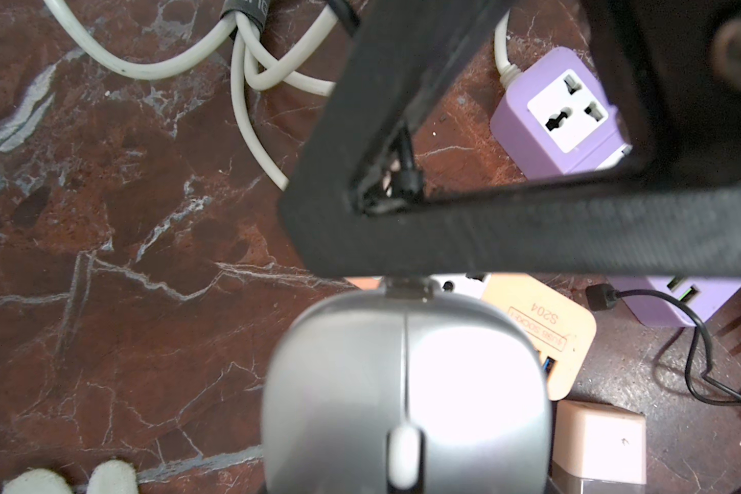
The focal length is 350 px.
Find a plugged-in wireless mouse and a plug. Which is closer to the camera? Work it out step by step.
Plugged-in wireless mouse: at (405, 423), depth ≈ 5.7 cm
Plug: at (555, 127), depth ≈ 19.3 cm
Depths: 5.7 < 19.3
Closer to the camera: plugged-in wireless mouse
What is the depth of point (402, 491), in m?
0.061
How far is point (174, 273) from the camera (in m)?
0.205
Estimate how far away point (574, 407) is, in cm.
18.7
